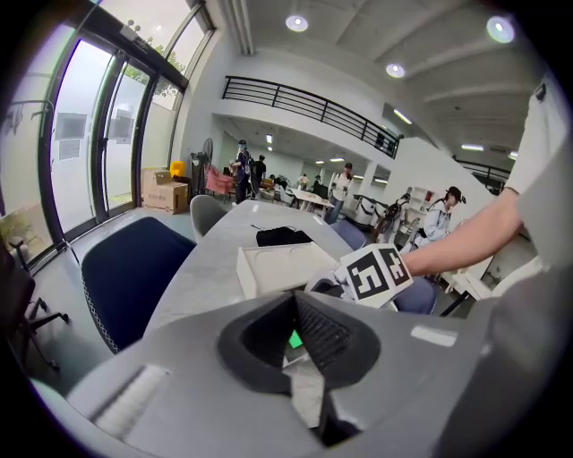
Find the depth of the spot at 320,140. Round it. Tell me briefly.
About 3.5 metres.
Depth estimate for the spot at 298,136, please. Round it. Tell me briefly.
3.6 metres, roughly.
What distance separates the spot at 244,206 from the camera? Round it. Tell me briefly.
It's roughly 0.9 metres from the lens.
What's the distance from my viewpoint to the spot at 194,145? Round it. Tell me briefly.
Approximately 2.5 metres.
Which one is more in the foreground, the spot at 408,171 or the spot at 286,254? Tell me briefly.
Should be the spot at 286,254.
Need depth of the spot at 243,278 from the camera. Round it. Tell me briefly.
It's 0.3 metres away.
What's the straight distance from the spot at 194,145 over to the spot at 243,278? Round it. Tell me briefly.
That's roughly 3.7 metres.
